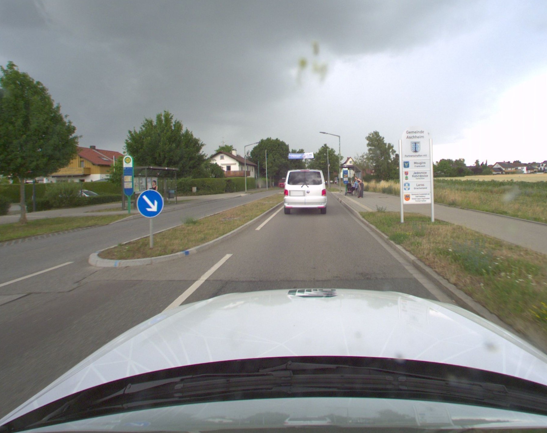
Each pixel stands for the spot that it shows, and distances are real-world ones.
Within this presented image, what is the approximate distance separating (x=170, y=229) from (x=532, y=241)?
9301 millimetres

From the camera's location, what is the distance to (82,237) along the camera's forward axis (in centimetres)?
975

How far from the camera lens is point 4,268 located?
6.28 m

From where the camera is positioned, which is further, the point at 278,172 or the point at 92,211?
the point at 278,172

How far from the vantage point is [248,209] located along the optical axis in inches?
601

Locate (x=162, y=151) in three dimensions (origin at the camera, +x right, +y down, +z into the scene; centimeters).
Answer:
(-791, -475, 2202)

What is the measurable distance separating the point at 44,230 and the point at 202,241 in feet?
30.9

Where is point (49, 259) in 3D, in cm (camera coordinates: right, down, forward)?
(-461, 82, 694)

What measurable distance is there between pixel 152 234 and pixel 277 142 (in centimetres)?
7078

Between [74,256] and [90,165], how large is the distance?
4859 centimetres

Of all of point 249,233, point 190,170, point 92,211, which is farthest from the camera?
point 190,170

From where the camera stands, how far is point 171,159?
2265 cm

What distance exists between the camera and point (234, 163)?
6581 cm

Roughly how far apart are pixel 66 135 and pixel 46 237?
5.64 metres

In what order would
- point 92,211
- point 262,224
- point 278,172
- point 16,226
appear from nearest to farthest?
1. point 262,224
2. point 16,226
3. point 92,211
4. point 278,172

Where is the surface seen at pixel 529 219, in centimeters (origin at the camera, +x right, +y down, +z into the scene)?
(829, 13, 865)

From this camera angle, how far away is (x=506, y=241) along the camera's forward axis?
18.9 ft

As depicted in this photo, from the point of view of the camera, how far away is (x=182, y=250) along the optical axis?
650 cm

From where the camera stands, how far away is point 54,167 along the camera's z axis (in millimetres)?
14184

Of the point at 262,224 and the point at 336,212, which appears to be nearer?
the point at 262,224

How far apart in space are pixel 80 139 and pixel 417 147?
50.3ft

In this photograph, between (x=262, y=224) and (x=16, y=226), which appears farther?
(x=16, y=226)

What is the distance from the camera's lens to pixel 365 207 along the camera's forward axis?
554 inches
